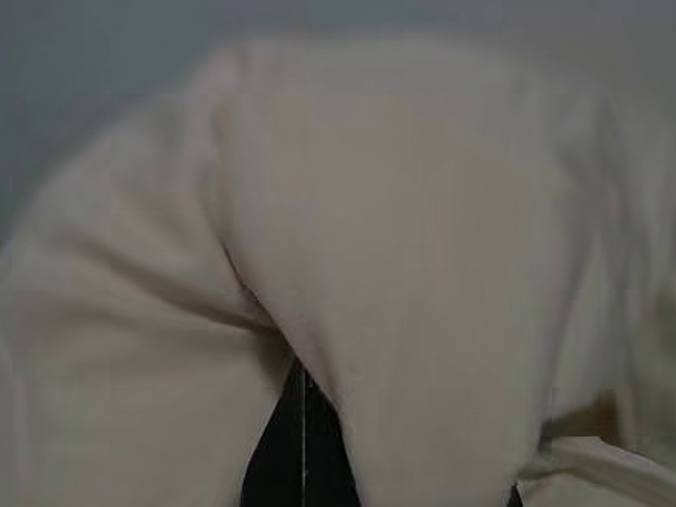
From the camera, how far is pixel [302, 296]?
0.084 meters, roughly.
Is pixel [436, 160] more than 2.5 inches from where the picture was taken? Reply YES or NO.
YES
